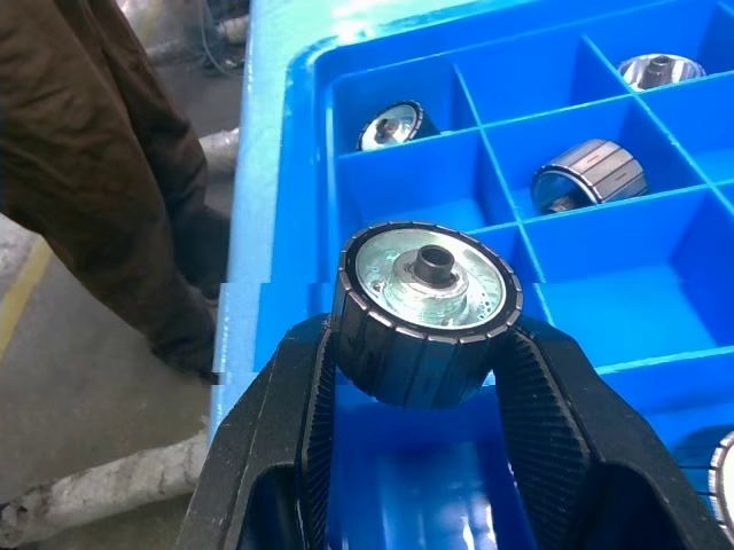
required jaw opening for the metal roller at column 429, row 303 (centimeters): 3.2
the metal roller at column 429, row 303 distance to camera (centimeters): 8.2
